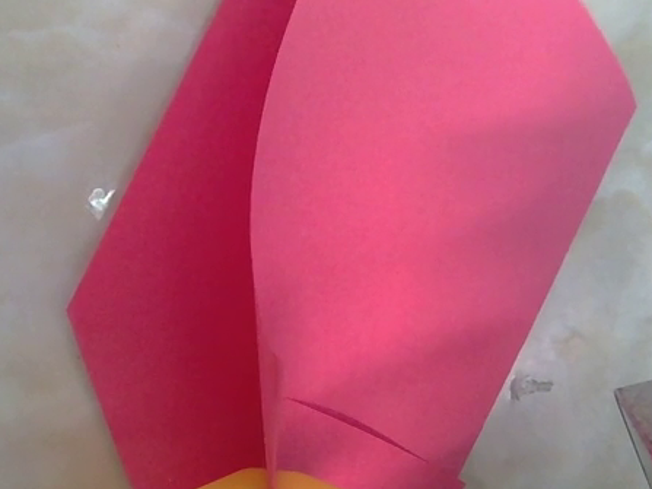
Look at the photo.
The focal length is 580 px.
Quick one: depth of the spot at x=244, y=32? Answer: roughly 9.6 centimetres
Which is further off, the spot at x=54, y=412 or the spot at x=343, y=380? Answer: the spot at x=343, y=380
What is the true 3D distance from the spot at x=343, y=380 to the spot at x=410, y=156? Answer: roughly 4.6 centimetres
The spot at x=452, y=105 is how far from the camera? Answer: roughly 12.0 centimetres
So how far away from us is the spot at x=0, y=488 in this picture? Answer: roughly 8.2 centimetres
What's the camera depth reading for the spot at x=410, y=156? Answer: roughly 11.6 centimetres
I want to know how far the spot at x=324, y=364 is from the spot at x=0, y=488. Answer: roughly 5.9 centimetres
